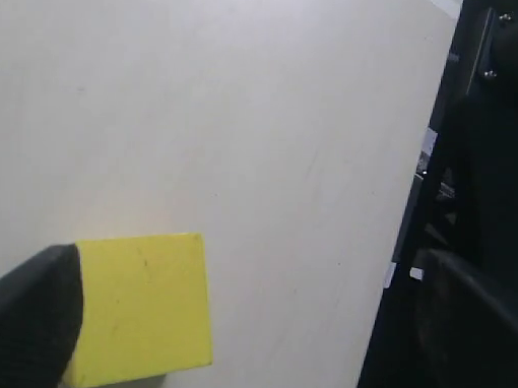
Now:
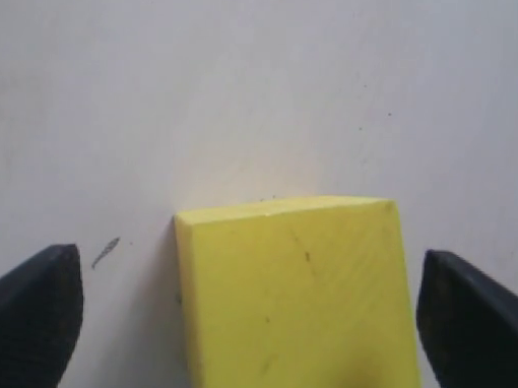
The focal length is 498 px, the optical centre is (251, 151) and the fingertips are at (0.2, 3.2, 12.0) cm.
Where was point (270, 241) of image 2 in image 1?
[124, 253]
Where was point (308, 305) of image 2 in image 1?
[144, 292]
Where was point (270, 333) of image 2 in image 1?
[119, 309]
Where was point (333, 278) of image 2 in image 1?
[161, 277]
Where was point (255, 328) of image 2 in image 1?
[110, 305]
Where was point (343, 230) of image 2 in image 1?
[168, 249]
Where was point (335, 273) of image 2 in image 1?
[162, 274]
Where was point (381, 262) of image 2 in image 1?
[190, 268]
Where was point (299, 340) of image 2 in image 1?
[137, 314]
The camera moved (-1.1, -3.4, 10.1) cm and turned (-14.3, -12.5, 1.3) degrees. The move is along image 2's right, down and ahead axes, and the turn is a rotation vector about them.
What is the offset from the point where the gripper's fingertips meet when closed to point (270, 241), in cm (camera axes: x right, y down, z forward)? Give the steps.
Match in image 1: (124, 253)
Lens distortion: small
Without the rotation = (124, 253) rotated by (14.3, 12.5, -1.3) degrees = (238, 127)
Shift in y = 127 - 241 = -114 px
Pixels from centre = 127 - 151 = -24 px
Depth = (focal length * move down - pixels from centre * move ahead) / shift = (498 * (-3.4) - (-24) * 10.1) / (-114) = (-1693.2 - (-242.4)) / (-114) = -1450.8 / (-114) = 12.7 cm
Right of the camera = (x - centre x) * depth / focal length = (270 - 251) * 12.7 / 498 = 0.5 cm
Down from the camera = (y - centre y) * depth / focal length = (241 - 151) * 12.7 / 498 = 2.3 cm
Offset = (right, down, depth) - fingertips = (0.5, 2.3, 12.7) - (0.2, 3.2, 12.0) = (0.3, -0.9, 0.7) cm
Between the fingers? maybe
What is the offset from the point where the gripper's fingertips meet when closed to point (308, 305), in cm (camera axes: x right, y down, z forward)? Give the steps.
Match in image 1: (144, 292)
Lens distortion: small
Without the rotation = (144, 292) rotated by (14.3, 12.5, -1.3) degrees = (258, 163)
Shift in y = 163 - 305 = -142 px
Pixels from centre = 163 - 151 = 12 px
Depth = (focal length * move down - pixels from centre * move ahead) / shift = (498 * (-3.4) - 12 * 10.1) / (-142) = (-1693.2 - 121.2) / (-142) = -1814.4 / (-142) = 12.8 cm
Right of the camera = (x - centre x) * depth / focal length = (308 - 251) * 12.8 / 498 = 1.5 cm
Down from the camera = (y - centre y) * depth / focal length = (305 - 151) * 12.8 / 498 = 4.0 cm
Offset = (right, down, depth) - fingertips = (1.5, 4.0, 12.8) - (0.2, 3.2, 12.0) = (1.3, 0.8, 0.8) cm
Between the fingers? yes
